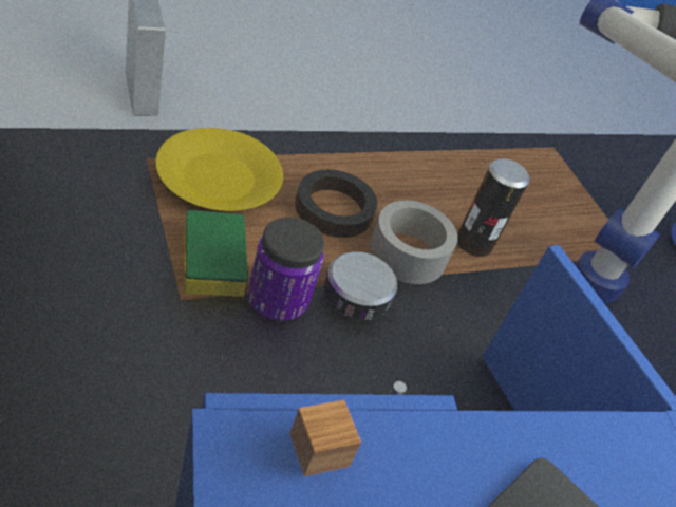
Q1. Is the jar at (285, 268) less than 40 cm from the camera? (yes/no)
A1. No

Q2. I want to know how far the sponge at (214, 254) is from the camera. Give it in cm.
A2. About 88.1 cm

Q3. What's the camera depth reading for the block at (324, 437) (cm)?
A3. About 51.9 cm

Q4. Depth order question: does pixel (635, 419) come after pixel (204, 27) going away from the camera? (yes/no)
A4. No

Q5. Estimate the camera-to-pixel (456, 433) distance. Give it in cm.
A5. About 59.0 cm

